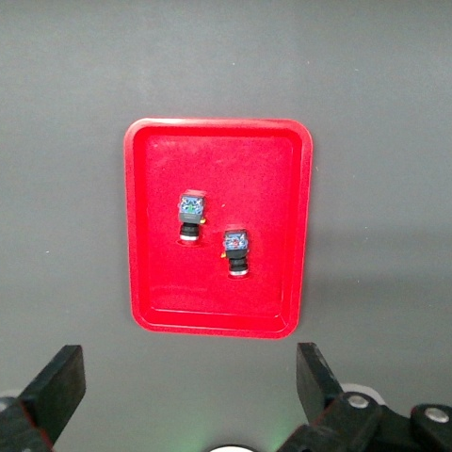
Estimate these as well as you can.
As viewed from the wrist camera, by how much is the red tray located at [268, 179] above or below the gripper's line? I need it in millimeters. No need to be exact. 104 millimeters up
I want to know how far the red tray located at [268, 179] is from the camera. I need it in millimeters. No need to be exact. 543 millimeters
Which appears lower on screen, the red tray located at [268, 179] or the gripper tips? the gripper tips
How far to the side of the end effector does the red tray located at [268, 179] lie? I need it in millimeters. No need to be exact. 90 millimeters to the right
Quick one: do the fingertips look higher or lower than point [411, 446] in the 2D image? higher
